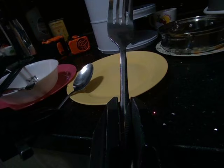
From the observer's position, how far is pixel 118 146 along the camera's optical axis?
0.062 meters

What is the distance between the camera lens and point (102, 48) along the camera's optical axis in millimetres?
519

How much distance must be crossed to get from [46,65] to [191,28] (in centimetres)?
43.6

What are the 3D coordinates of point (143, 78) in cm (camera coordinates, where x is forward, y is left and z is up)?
(28.0, -6.2, 0.5)

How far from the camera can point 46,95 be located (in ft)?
0.966

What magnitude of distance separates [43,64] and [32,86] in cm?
14.0

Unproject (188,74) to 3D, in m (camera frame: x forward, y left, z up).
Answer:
(0.267, -0.144, 0.012)

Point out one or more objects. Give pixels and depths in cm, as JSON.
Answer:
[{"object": "fork", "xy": [121, 24], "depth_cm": 14.8}]

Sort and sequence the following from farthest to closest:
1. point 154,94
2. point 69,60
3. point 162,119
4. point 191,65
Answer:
point 69,60, point 191,65, point 154,94, point 162,119

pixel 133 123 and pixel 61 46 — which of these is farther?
pixel 61 46

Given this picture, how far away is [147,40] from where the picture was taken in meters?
0.473

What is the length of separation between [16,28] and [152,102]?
1.912ft

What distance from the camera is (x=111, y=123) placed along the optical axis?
7.3 centimetres

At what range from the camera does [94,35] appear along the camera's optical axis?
526 millimetres

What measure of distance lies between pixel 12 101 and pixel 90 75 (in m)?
0.158

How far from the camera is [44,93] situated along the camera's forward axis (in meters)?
0.296

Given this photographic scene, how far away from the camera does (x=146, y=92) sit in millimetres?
245

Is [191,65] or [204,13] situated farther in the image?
[204,13]
